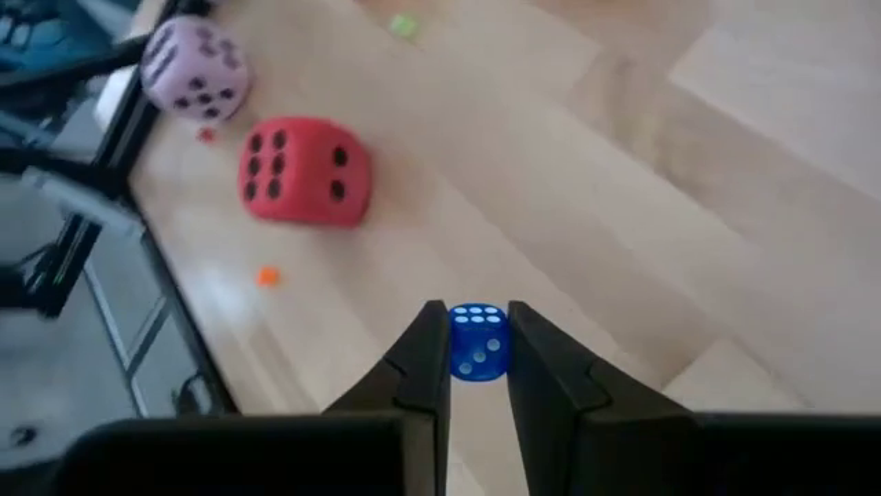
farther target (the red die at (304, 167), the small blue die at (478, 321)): the red die
